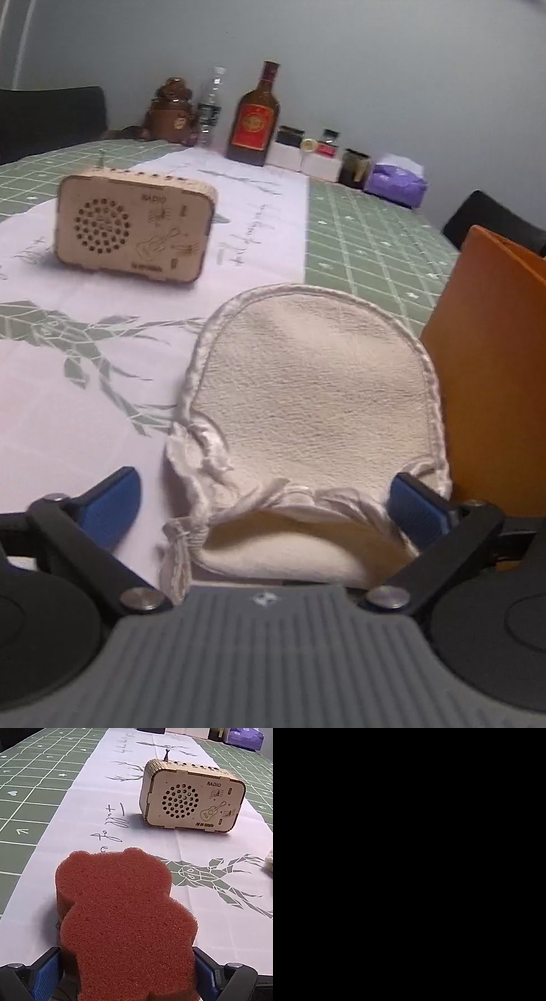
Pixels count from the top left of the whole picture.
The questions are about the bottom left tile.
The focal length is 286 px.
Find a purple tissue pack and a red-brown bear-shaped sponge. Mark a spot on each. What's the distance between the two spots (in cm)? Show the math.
Purple tissue pack: pixel (244, 733), depth ≈ 90.5 cm
Red-brown bear-shaped sponge: pixel (122, 923), depth ≈ 14.0 cm
Gap in the image plane ≈ 73.8 cm
Depth gap = 90.5 - 14.0 = 76.5 cm
Total distance = sqrt(gap in the image plane^2 + depth gap^2) = sqrt(73.8^2 + 76.5^2) = 106.3 cm
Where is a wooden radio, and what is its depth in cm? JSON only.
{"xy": [191, 798], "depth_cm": 29.6}
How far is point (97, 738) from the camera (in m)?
0.67
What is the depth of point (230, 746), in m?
0.91
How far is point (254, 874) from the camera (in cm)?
27.2
